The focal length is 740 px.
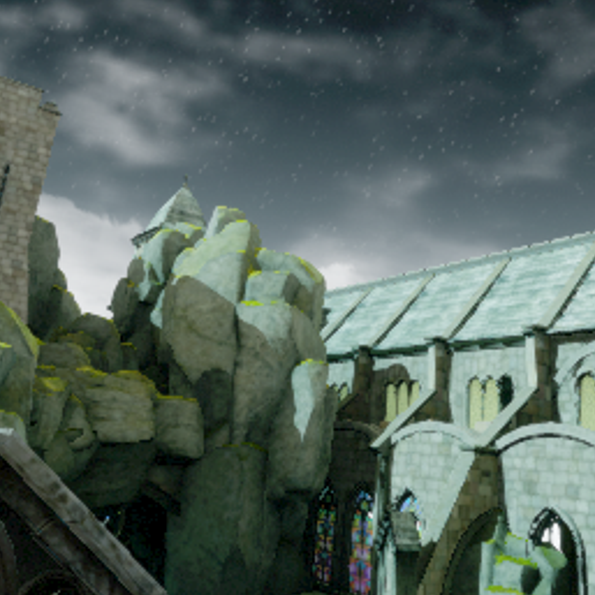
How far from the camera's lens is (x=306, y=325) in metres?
36.4

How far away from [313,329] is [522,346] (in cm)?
971

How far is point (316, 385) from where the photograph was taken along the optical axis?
3442 centimetres

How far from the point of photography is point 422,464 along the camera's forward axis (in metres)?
33.0

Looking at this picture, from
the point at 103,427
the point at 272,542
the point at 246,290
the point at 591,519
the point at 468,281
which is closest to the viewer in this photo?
the point at 591,519

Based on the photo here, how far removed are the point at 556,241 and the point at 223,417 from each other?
19.0 meters

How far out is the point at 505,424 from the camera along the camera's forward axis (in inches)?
1197

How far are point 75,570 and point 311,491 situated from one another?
31845 millimetres

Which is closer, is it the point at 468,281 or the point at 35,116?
the point at 35,116

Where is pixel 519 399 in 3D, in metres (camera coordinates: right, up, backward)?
(9.05, -3.83, -31.54)

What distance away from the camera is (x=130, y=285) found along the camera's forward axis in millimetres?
46195

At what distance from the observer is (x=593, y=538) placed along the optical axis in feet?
85.5

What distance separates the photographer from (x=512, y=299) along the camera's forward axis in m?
37.3

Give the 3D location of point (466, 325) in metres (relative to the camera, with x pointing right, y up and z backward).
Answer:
(8.48, -1.06, -38.17)

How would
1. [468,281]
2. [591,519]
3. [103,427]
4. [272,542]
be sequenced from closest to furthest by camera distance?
[591,519], [103,427], [272,542], [468,281]

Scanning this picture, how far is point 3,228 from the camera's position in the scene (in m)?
31.9

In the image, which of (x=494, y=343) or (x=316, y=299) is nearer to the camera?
(x=494, y=343)

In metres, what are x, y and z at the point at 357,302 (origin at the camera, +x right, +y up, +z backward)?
(3.99, 0.11, -50.24)

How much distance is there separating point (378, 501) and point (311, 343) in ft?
24.4

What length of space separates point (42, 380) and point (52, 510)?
26.3 metres

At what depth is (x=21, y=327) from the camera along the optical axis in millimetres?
23418

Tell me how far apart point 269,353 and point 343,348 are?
11252mm

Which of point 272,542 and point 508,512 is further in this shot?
point 272,542
